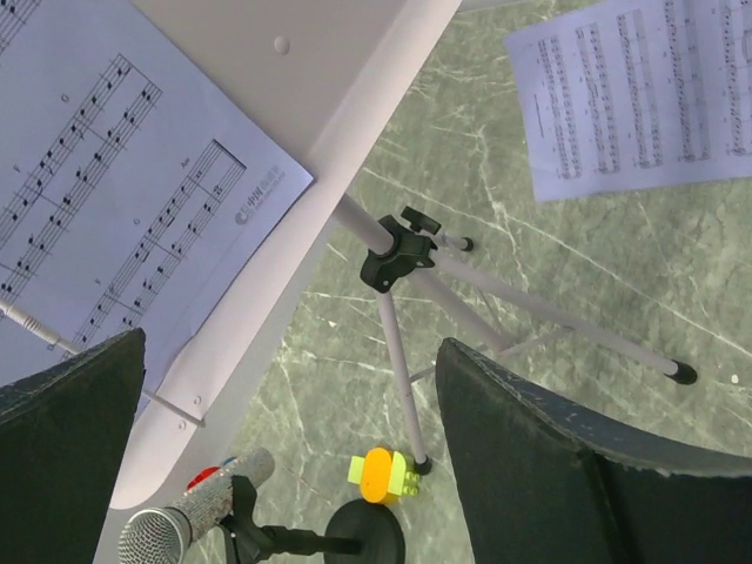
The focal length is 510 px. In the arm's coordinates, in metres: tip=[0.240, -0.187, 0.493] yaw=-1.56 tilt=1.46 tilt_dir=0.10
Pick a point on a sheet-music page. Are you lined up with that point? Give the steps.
Sheet-music page: pixel (26, 129)
Where the gripper would land if it went straight down: (613, 517)
Error right in the image ≈ -0.077 m
Error up in the image ≈ 0.084 m
Image right, in the arm's axes = (cos(yaw), sin(yaw)) = (cos(-1.56), sin(-1.56)) = (0.011, -1.000)
Image up, in the arm's axes = (-sin(yaw), cos(yaw)) = (1.000, 0.011)
Move = error right × image right + error up × image up = -0.077 × (0.011, -1.000) + 0.084 × (1.000, 0.011) = (0.083, 0.078) m
New position = tip + move = (0.240, -0.187) + (0.083, 0.078) = (0.323, -0.109) m
Length of the move = √(0.083² + 0.078²) = 0.114 m
Lined up (within 0.02 m)? 0.114 ≥ 0.02, so no
